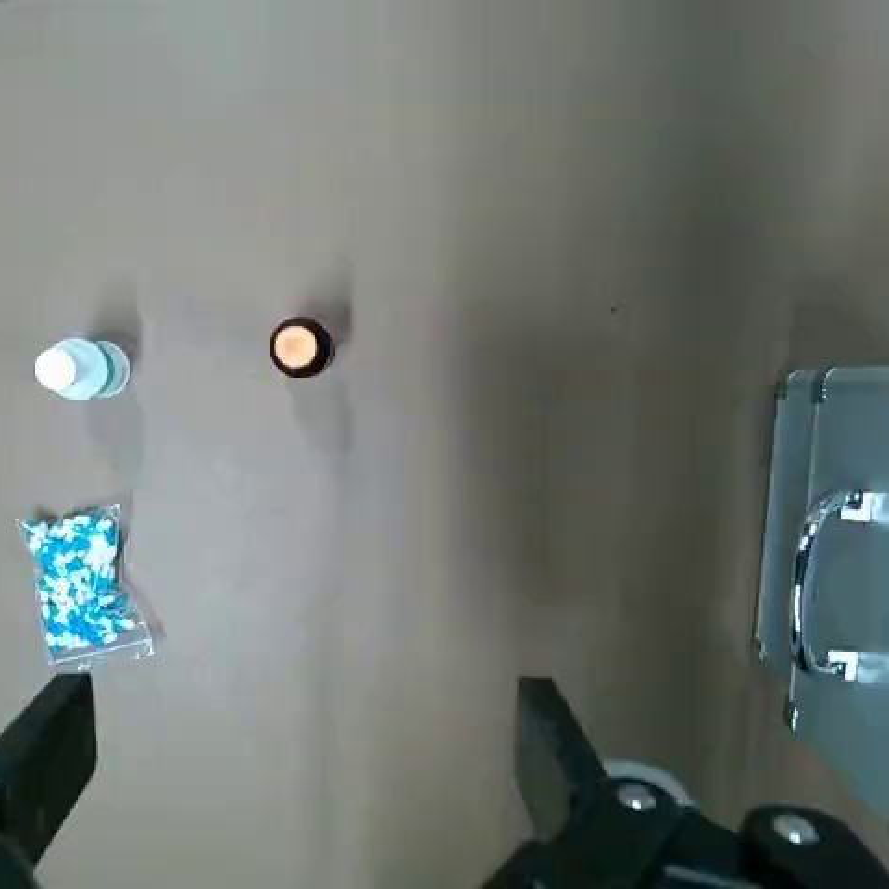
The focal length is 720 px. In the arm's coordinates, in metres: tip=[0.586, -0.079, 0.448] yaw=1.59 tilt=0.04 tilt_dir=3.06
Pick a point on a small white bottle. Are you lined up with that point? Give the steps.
Small white bottle: at (78, 369)
Spot straight below the gripper: (345, 467)
Error right in the picture ≈ -0.188 m
Error up in the picture ≈ 0.082 m
Picture right, in the arm's axes = (cos(yaw), sin(yaw)) = (cos(1.59), sin(1.59)) = (-0.019, 1.000)
Picture up, in the arm's axes = (-sin(yaw), cos(yaw)) = (-1.000, -0.019)
Move = error right × picture right + error up × picture up = -0.188 × (-0.019, 1.000) + 0.082 × (-1.000, -0.019) = (-0.078, -0.190) m
Goal = tip + move = (0.586, -0.079) + (-0.078, -0.190) = (0.508, -0.269) m
Length of the move = √((-0.078)² + (-0.190)²) = 0.205 m
Lined up (within 0.02 m)? 0.205 ≥ 0.02, so no
